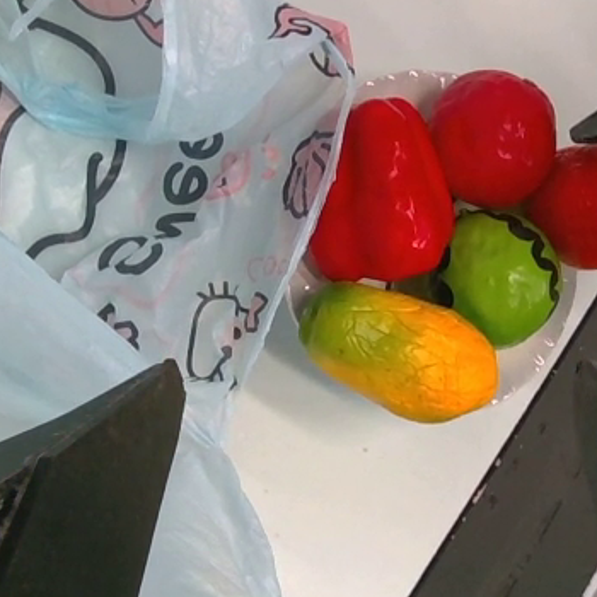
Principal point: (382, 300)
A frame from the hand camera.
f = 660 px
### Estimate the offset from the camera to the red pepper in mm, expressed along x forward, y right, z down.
328, 2, -35

